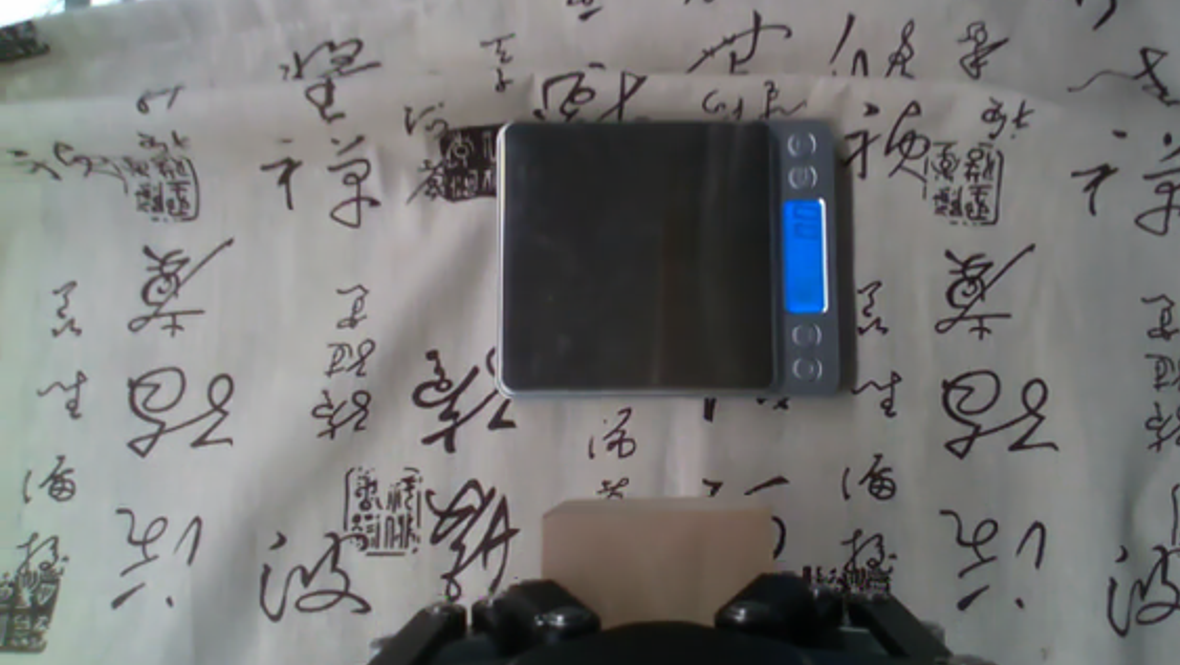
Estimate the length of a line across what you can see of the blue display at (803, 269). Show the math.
True size ≈ 4.2 cm
Opposite edges: (802, 200), (805, 313)
Size in pixels = √((805 − 802)² + (313 − 200)²) = 113 px
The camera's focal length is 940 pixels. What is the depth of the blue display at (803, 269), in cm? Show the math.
Depth = focal length × true size ÷ size in pixels = 940 × 4.2 ÷ 113 = 34.9 cm
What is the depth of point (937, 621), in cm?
34.1
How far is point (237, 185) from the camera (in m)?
0.356
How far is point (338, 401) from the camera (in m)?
0.347
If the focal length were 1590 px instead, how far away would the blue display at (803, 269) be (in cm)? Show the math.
Depth = focal length × true size ÷ size in pixels = 1590 × 4.2 ÷ 113 = 59.1 cm
